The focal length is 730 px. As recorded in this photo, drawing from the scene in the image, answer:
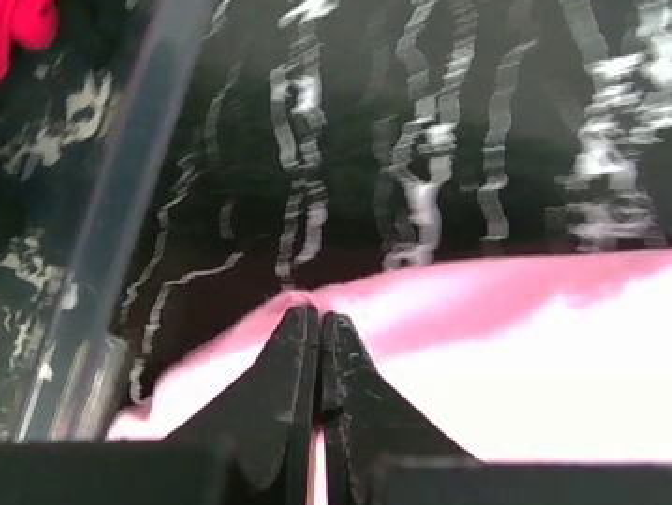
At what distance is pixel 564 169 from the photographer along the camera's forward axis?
361mm

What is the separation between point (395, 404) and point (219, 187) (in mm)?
223

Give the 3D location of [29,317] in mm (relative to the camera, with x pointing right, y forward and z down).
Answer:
(-120, 283, 25)

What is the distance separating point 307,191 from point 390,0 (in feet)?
0.318

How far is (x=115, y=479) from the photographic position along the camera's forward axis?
3.3 cm

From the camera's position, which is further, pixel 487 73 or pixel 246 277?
pixel 487 73

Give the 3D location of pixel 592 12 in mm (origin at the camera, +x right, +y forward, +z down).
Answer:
(130, 367, -122)

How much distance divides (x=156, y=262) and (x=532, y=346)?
0.153m

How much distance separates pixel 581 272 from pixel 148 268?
0.561 ft

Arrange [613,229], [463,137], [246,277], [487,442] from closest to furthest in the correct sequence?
1. [487,442]
2. [246,277]
3. [463,137]
4. [613,229]

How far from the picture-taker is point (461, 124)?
13.51 inches

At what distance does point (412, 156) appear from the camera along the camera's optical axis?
33.5 cm

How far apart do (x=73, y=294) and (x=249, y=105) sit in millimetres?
107

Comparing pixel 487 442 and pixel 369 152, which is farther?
pixel 369 152

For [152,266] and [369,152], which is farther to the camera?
[369,152]

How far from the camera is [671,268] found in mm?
293

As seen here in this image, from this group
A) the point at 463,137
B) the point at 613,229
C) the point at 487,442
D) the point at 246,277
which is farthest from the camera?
the point at 613,229

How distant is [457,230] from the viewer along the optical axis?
1.123ft

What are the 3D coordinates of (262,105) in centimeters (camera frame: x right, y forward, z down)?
(-3.2, 31.3, -6.3)

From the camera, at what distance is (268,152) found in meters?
0.314

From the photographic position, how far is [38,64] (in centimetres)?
28.2

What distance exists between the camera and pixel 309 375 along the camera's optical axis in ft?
0.361

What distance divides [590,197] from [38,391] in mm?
270
